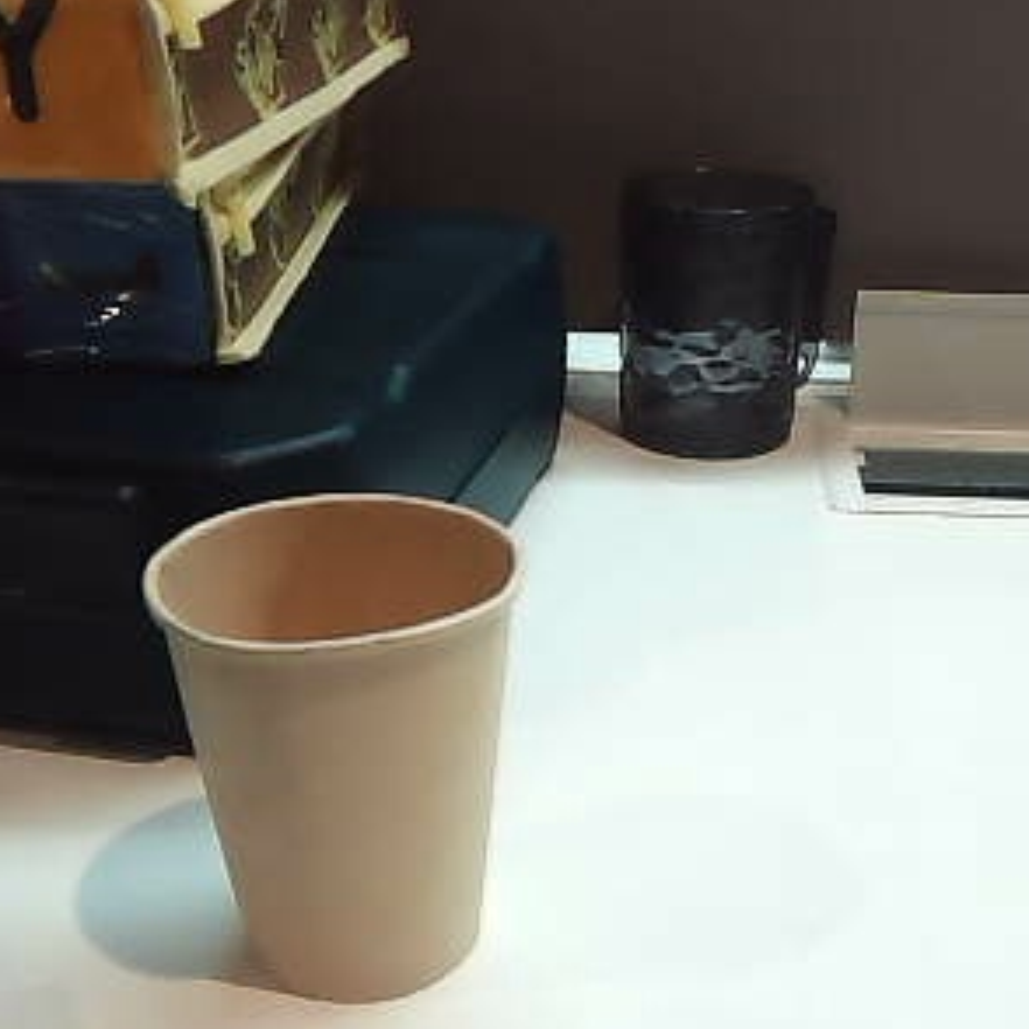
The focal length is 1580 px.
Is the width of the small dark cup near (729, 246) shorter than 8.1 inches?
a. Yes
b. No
a.
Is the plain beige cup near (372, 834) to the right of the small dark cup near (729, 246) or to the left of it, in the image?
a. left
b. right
a.
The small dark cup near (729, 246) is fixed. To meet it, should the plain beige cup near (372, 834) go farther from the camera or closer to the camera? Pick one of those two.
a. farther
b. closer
a.
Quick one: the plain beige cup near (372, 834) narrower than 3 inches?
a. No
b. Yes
b.
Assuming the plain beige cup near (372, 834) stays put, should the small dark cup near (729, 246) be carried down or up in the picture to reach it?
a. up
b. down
b.
